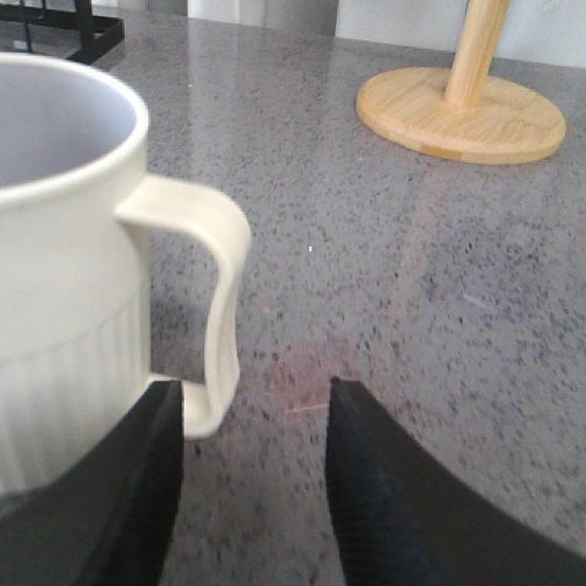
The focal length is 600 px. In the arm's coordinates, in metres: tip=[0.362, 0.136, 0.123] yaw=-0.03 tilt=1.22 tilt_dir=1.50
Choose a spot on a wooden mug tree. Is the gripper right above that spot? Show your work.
Wooden mug tree: pixel (459, 112)
Going straight down, the gripper lands at: (250, 580)
Offset right in the picture: about 0.134 m
Offset up in the picture: about 0.292 m
Picture right, in the arm's axes = (cos(yaw), sin(yaw)) = (cos(-0.03), sin(-0.03)) = (1.000, -0.030)
Picture up, in the arm's axes = (-sin(yaw), cos(yaw)) = (0.030, 1.000)
Move = offset right * picture right + offset up * picture up = 0.134 * (1.000, -0.030) + 0.292 * (0.030, 1.000) = (0.143, 0.288) m
Goal = tip + move = (0.362, 0.136) + (0.143, 0.288) = (0.505, 0.424) m
Length of the move = sqrt(0.143^2 + 0.288^2) = 0.322 m
Lined up (within 0.02 m)? 0.322 >= 0.02, so no
